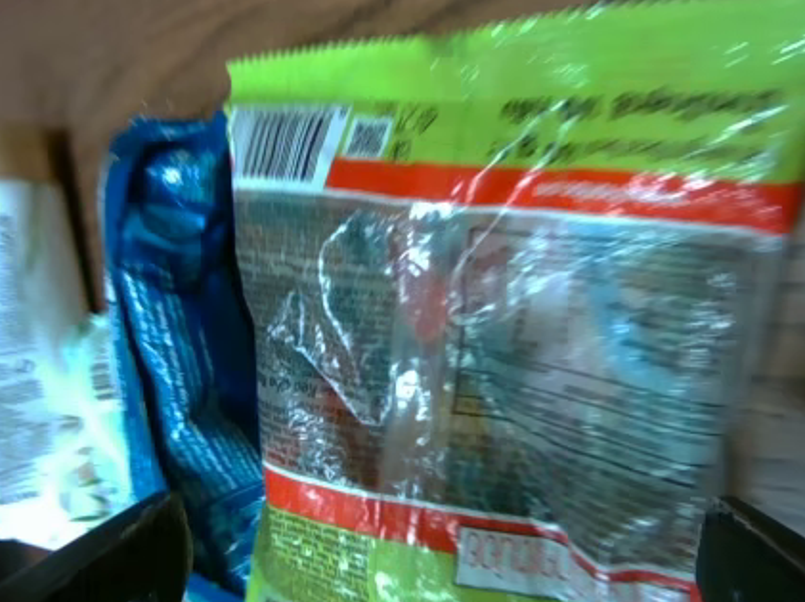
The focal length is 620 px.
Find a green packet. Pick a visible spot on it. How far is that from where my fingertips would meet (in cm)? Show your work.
Where the fingertips would meet: at (438, 527), depth ≈ 9.5 cm
Green packet: at (519, 184), depth ≈ 12.5 cm
Ahead = object depth − fingertip depth = 12.5 − 9.5 = 3.0 cm
Right of the fingertips ≈ 1.6 cm
Down from the fingertips ≈ -5.8 cm
Distance = √(ahead² + right² + down²) = √(3.0² + 1.6² + (-5.8)²) = 6.7 cm
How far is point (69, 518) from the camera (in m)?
0.296
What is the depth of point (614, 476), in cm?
12.0
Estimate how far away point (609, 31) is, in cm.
11.5
